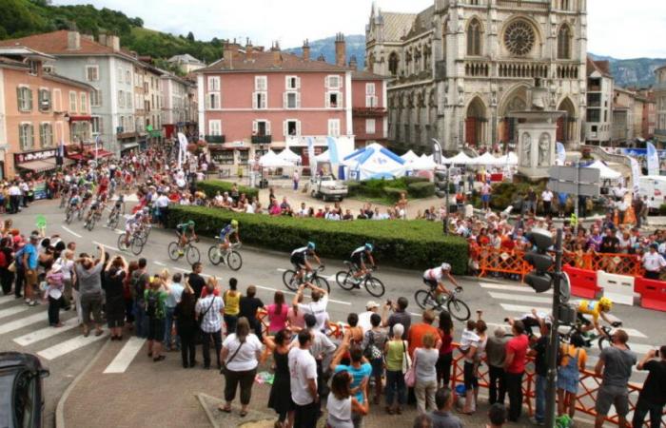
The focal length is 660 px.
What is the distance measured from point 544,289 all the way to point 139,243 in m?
16.8

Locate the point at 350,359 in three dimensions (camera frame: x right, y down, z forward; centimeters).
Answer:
(24, 200, 904)

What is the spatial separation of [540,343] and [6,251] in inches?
533

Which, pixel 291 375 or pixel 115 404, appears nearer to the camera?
pixel 291 375

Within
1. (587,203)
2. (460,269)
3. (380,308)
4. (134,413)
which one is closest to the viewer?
(134,413)

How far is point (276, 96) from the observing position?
59062mm

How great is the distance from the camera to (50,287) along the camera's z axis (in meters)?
14.2

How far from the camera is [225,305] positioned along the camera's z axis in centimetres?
1223

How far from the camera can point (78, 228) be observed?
27.0 meters

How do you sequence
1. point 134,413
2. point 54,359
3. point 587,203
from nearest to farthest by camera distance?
point 134,413, point 54,359, point 587,203

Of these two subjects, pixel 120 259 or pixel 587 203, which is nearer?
pixel 120 259

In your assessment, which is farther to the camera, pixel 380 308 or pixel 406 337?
pixel 380 308

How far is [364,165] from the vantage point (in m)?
37.0

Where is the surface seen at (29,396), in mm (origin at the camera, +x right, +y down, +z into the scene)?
(-3751, 2248, 8086)

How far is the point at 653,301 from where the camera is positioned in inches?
682

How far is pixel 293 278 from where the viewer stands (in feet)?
58.3

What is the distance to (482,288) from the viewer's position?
61.7ft

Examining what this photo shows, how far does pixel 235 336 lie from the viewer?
31.0 ft

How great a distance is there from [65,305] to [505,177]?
32.9 meters

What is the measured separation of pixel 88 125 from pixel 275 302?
157 feet

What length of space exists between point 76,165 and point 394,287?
36775mm

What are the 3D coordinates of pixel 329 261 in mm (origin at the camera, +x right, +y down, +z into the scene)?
(-111, 1566, 21781)

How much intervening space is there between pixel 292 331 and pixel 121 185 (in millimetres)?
34239
